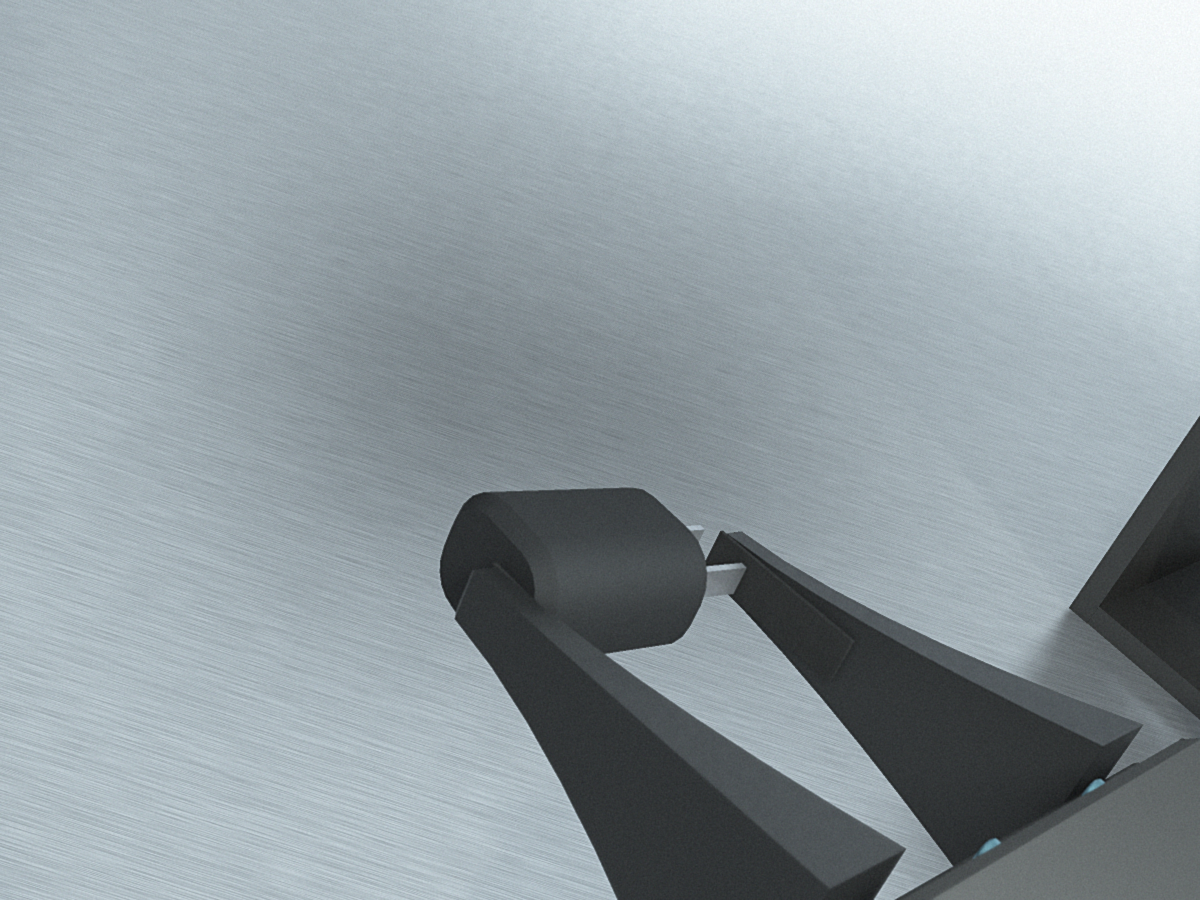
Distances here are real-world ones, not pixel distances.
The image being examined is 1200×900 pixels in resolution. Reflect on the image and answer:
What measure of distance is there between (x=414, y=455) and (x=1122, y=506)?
607 mm

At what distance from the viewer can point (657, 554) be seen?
222 millimetres

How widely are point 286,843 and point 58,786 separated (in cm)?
10.5

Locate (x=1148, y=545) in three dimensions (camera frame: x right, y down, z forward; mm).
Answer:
(381, 66, 901)

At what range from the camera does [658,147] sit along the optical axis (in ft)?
4.701

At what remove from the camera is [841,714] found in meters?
0.238

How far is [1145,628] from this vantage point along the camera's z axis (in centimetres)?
91.8

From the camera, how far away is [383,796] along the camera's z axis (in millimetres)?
633

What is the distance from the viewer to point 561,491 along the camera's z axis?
0.228m

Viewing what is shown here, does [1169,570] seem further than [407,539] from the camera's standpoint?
Yes

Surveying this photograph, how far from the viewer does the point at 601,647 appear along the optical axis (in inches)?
8.63

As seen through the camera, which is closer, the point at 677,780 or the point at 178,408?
the point at 677,780

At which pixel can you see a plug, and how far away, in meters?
[590, 561], 0.211 meters

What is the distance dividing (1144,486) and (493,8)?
1000 mm

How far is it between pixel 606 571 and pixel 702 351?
0.886 meters

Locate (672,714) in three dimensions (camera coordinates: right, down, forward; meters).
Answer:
(0.010, 0.037, 0.182)

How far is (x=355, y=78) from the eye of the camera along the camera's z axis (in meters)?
1.339

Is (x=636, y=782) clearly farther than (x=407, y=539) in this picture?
No
